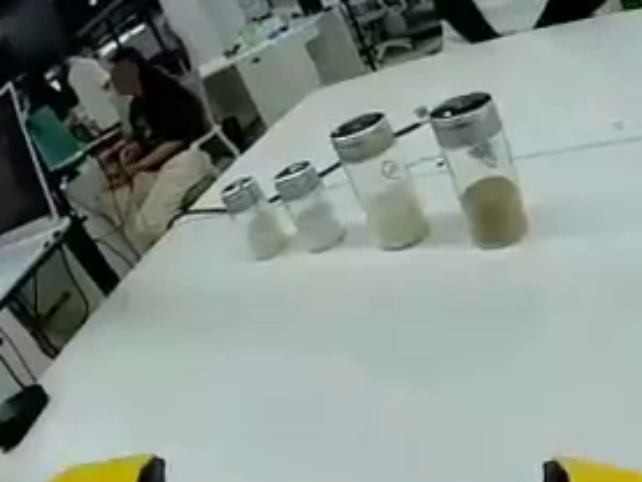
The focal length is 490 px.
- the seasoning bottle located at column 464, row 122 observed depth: 358 mm
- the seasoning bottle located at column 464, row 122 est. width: 52 mm
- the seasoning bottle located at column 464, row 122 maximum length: 128 mm
